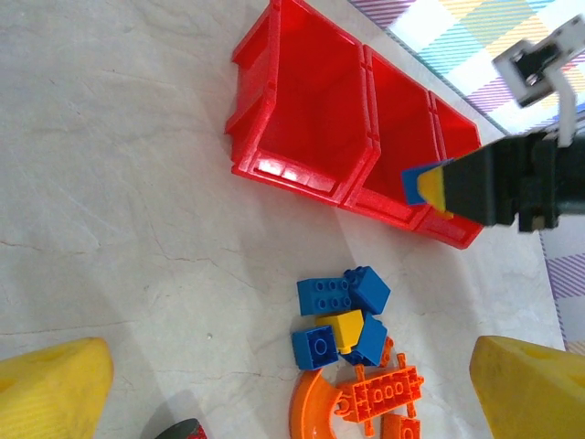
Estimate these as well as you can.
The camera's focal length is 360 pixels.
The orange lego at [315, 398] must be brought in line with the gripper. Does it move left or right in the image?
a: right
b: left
b: left
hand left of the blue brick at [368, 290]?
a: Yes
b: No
a: Yes
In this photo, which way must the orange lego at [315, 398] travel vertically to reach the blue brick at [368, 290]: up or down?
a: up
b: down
a: up
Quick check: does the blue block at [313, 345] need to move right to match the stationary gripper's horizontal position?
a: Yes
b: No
b: No
